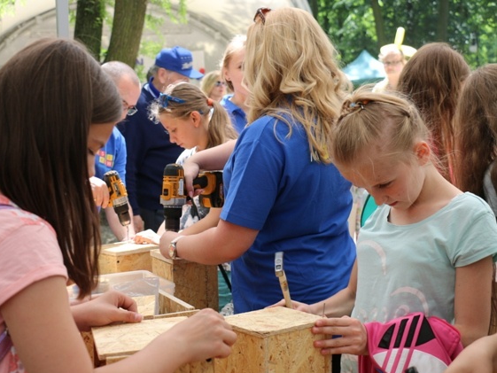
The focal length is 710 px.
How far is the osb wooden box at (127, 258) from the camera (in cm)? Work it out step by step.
Opposite edges: (100, 252), (156, 247)
Physical size ≈ 27.8 cm
Apparent size = √((156 − 100)² + (252 − 247)²) = 56 px
Distance = focal length × physical size / apparent size = 710 × 27.8 / 56 = 352.5 cm
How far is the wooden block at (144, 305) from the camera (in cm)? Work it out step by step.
Opposite edges: (133, 298), (156, 298)
Physical size ≈ 7.7 cm
Apparent size = 156 − 133 = 23 px
Distance = focal length × physical size / apparent size = 710 × 7.7 / 23 = 237.7 cm
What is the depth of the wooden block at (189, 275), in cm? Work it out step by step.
Opposite edges: (151, 250), (218, 310)
Physical size ≈ 41.3 cm
Apparent size = √((218 − 151)² + (310 − 250)²) = 90 px
Distance = focal length × physical size / apparent size = 710 × 41.3 / 90 = 325.8 cm
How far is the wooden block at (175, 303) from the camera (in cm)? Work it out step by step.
Opposite edges: (158, 310), (195, 309)
Physical size ≈ 13.8 cm
Apparent size = √((195 − 158)² + (310 − 309)²) = 37 px
Distance = focal length × physical size / apparent size = 710 × 13.8 / 37 = 264.8 cm
